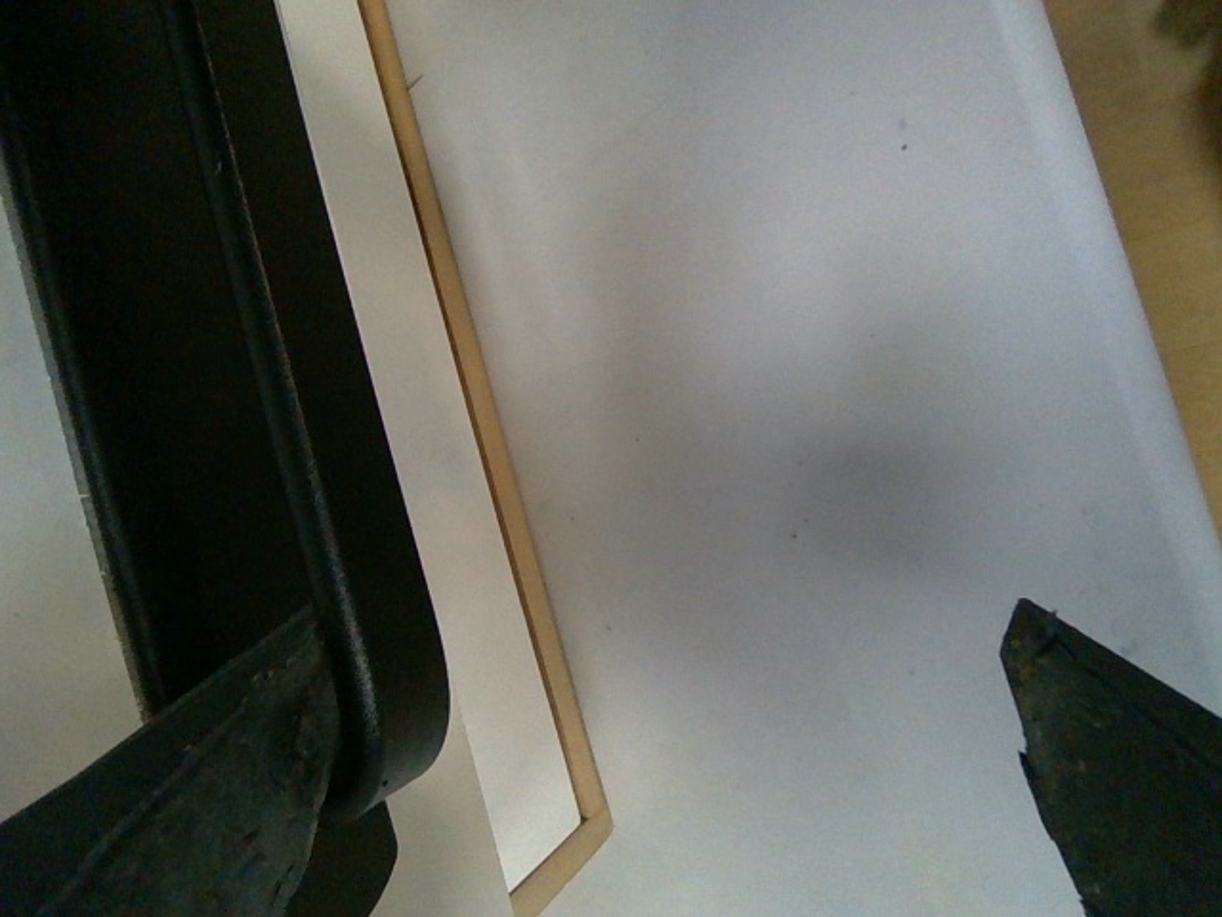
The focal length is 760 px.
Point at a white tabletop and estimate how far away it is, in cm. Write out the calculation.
Location: (802, 383)
Opposite edges: (524, 494), (1166, 383)
Span in the image = sqrt((1166 - 524)^2 + (494 - 383)^2) = 652 px
Physical span: about 17.9 cm
Distance = focal length * physical span / span in the image = 760 * 17.9 / 652 = 20.9 cm
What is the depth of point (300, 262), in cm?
9.5
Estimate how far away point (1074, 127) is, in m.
0.17
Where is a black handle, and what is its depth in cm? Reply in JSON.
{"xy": [251, 383], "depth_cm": 9.2}
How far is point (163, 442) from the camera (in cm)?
9.2
